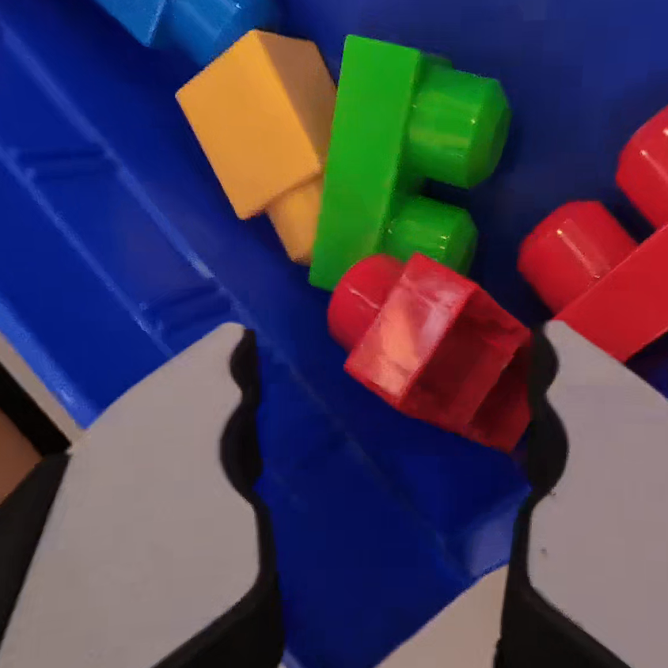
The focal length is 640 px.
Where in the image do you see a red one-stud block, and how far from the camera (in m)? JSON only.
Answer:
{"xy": [426, 347], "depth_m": 0.135}

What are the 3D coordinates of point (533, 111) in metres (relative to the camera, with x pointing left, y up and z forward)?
(-0.054, 0.059, 0.169)

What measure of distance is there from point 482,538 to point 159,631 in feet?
0.355

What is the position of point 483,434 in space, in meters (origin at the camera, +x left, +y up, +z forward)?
(-0.039, -0.026, 0.159)

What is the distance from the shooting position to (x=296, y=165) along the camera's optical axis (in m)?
0.172

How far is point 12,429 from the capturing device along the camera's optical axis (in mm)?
325

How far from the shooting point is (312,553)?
0.470ft

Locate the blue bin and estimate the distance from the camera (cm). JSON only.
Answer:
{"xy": [36, 149], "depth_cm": 16.6}

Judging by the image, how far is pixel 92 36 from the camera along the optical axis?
8.03 inches

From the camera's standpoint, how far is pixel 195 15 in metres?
0.179

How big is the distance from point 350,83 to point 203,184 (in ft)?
0.186

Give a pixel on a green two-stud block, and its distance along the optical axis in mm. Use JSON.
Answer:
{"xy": [381, 149], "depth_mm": 160}

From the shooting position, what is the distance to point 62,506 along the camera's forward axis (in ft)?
0.278

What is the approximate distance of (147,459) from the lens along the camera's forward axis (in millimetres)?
92

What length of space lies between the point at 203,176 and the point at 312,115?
0.131 ft

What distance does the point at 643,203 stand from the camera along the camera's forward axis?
0.141 m
